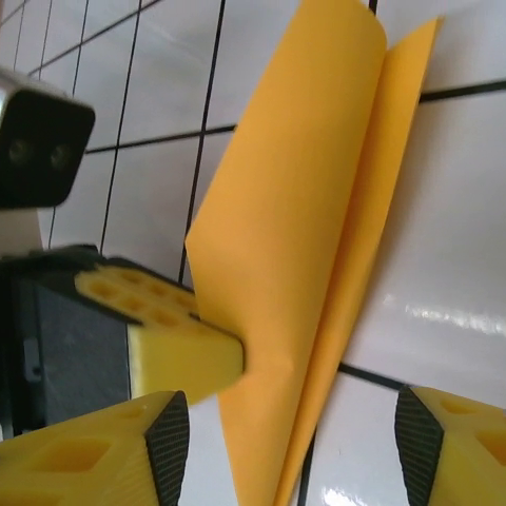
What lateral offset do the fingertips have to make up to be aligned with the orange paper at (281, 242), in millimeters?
left by 3
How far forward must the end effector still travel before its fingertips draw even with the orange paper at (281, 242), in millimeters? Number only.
56
